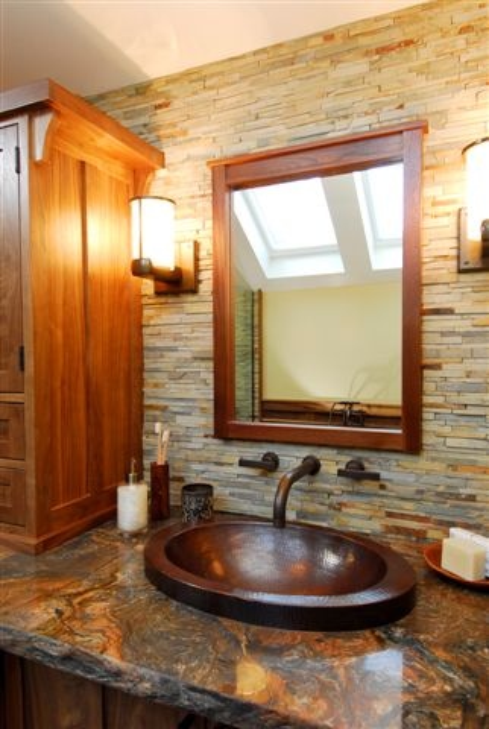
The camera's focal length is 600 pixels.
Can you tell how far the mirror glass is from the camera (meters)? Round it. 1.5
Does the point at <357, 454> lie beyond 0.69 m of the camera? yes
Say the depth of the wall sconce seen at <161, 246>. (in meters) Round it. 1.5
